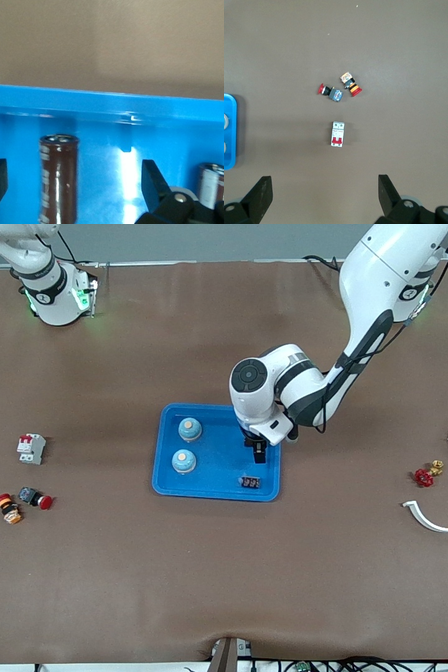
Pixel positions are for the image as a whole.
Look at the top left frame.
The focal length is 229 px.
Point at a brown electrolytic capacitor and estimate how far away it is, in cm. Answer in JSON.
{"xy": [59, 178], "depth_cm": 14.7}
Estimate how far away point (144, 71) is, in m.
0.183
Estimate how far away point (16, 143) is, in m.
0.181
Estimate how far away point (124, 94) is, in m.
0.151
